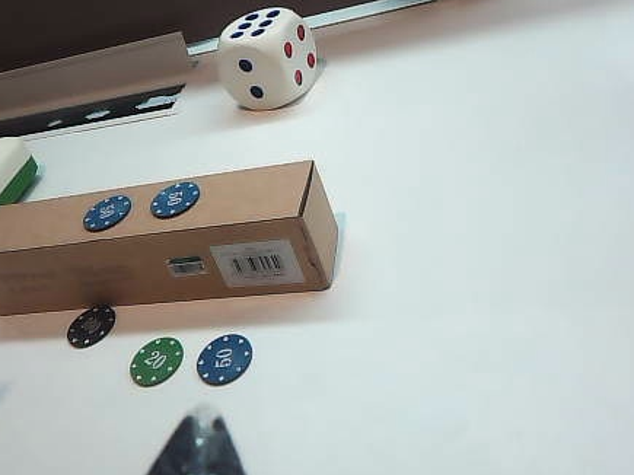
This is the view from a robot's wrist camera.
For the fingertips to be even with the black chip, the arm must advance 0.304 metres.
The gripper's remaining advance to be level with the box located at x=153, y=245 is 0.309 metres.
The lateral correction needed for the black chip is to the left.
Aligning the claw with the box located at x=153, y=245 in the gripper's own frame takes 0.077 metres left and 0.218 metres down.
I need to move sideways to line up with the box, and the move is 0.077 metres left.
